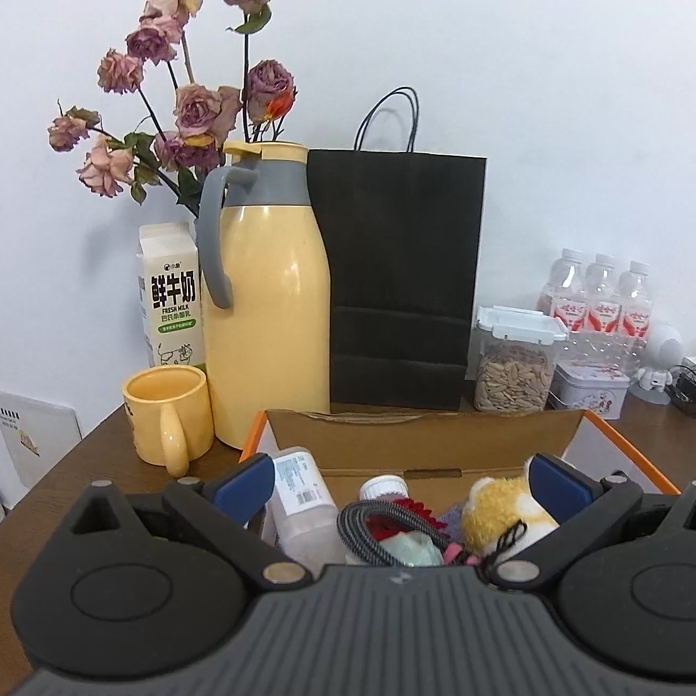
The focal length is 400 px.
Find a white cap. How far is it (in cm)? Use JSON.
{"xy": [388, 484], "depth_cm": 31.0}
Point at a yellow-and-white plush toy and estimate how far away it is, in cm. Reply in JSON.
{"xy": [496, 504], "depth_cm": 24.3}
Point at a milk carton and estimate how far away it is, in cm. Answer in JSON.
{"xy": [168, 269], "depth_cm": 41.4}
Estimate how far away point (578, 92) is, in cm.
48.8
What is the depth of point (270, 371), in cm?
37.3
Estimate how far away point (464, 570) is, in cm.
6.0
